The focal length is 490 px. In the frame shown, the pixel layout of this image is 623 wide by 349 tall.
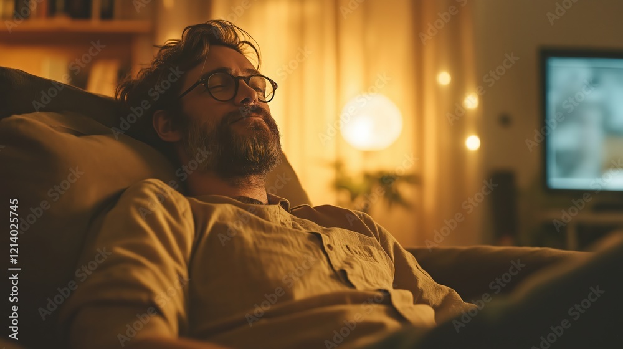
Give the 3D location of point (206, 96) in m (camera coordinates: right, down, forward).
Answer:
(-0.27, -0.20, 1.27)

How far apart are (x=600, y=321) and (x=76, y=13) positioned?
3.18 meters

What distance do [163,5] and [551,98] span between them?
2.67 metres

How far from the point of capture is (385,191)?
10.0 ft

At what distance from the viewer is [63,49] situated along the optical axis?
3.10 m

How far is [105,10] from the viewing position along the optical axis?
295cm

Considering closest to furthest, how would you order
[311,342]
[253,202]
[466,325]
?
1. [466,325]
2. [311,342]
3. [253,202]

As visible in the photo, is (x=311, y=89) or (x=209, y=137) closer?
(x=209, y=137)

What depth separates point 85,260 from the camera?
0.75 metres

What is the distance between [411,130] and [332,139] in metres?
0.54

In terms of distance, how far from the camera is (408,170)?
10.7 feet

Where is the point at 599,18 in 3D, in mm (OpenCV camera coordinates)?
(2109, -1145, 3586)

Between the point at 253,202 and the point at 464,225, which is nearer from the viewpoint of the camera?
the point at 253,202

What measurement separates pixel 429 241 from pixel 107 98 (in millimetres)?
2475

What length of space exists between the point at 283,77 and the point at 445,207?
137 cm

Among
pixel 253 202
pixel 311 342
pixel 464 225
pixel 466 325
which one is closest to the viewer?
pixel 466 325

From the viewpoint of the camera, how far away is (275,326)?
2.51 feet

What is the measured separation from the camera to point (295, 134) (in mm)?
3238

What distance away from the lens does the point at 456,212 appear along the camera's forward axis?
10.6 feet

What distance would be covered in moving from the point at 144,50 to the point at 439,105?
6.36 feet

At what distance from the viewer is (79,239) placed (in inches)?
32.7

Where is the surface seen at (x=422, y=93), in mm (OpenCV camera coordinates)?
(752, -548, 3322)

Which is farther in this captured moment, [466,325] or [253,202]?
[253,202]
